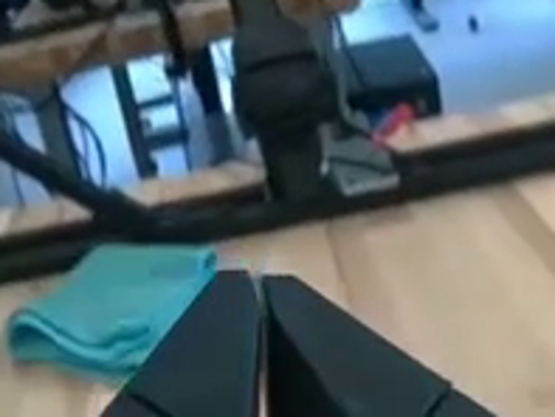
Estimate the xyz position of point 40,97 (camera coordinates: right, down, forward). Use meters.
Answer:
(-0.482, -0.226, 1.816)

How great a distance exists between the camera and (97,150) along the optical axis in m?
1.968

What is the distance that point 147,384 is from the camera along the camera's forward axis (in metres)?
0.075

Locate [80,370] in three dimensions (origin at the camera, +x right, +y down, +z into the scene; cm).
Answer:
(-14.3, 11.6, 65.9)

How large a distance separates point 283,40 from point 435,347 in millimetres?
299

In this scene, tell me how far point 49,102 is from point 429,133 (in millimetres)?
1079

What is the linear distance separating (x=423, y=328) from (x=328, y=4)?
110.1 centimetres

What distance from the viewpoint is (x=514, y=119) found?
0.934 meters

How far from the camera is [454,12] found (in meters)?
4.308

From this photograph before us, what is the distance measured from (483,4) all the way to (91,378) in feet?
13.236

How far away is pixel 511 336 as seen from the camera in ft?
2.000

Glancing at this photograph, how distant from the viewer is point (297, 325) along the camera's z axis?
9.2 cm

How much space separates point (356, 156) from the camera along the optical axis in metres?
0.825

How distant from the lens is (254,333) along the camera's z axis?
88 mm

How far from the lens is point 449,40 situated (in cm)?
391.2

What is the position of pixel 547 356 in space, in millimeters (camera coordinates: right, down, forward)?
(164, 90, 585)
